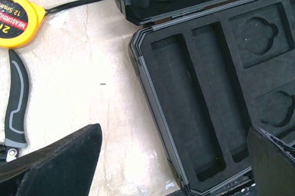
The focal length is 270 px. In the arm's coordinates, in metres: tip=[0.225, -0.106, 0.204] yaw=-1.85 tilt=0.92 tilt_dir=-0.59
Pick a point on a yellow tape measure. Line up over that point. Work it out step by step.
Yellow tape measure: at (7, 15)
Where the gripper would land: (121, 108)
Offset right in the image ≈ -0.117 m
Offset up in the image ≈ 0.097 m
Image right, in the arm's axes = (cos(yaw), sin(yaw)) = (cos(-1.85), sin(-1.85)) = (-0.276, -0.961)
Image up, in the arm's axes = (-sin(yaw), cos(yaw)) = (0.961, -0.276)
Move = offset right × image right + offset up × image up = -0.117 × (-0.276, -0.961) + 0.097 × (0.961, -0.276) = (0.126, 0.086) m
New position = tip + move = (0.225, -0.106) + (0.126, 0.086) = (0.351, -0.020) m
Length of the move = √(0.126² + 0.086²) = 0.153 m
Lined up already (within 0.02 m)? 0.153 ≥ 0.02, so no
